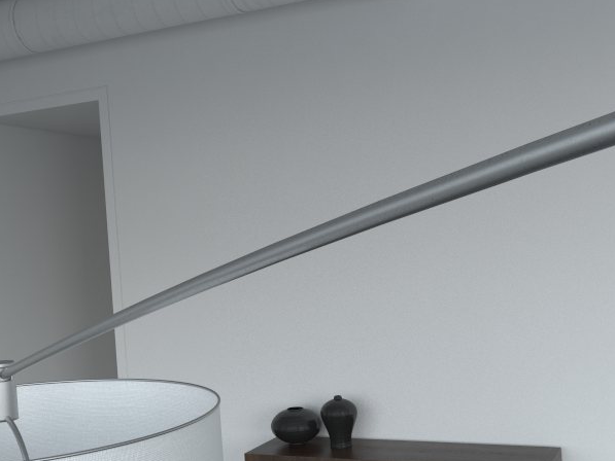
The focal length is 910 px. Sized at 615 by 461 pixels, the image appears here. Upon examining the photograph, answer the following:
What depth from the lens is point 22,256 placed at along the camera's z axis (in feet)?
18.9

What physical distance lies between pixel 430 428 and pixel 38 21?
283 cm

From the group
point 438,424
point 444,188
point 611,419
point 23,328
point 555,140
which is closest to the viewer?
point 555,140

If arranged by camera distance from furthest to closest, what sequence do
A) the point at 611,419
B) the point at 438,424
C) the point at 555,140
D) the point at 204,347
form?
the point at 204,347
the point at 438,424
the point at 611,419
the point at 555,140

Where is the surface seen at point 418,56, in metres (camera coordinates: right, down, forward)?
(0.51, -0.81, 4.27)

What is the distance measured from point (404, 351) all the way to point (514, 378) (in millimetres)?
521

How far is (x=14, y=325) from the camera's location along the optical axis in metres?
5.65

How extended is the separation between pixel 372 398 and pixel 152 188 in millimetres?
1621

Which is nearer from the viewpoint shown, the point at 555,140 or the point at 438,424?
the point at 555,140

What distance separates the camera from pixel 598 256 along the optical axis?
13.0ft

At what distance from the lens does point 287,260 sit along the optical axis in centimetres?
458

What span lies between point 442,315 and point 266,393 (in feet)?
3.35

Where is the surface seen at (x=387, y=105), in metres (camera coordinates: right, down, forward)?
(0.38, -0.59, 4.34)

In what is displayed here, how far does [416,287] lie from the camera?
4.31 metres

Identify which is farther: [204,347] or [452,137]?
[204,347]

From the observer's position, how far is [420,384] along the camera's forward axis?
431 cm

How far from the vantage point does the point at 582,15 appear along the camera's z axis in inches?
156

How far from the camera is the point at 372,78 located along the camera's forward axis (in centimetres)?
437

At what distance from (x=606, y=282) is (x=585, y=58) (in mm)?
963

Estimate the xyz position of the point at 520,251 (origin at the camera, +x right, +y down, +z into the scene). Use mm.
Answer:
(945, 94, 4107)

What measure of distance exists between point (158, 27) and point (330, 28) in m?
0.85

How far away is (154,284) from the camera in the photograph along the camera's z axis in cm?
492

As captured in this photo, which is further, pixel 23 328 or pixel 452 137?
pixel 23 328
